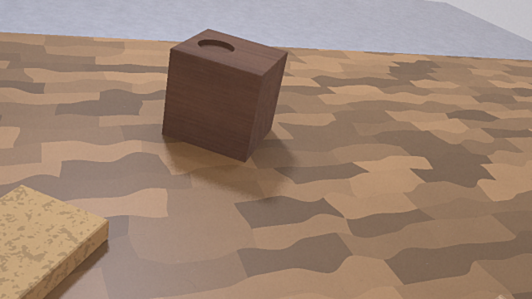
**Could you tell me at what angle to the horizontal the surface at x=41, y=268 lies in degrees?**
0

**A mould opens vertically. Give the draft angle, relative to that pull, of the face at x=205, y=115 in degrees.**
0

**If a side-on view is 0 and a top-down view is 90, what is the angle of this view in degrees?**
29

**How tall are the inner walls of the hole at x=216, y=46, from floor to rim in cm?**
0.4

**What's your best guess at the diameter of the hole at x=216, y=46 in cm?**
2.6

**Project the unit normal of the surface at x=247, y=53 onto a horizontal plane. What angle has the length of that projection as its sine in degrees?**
0

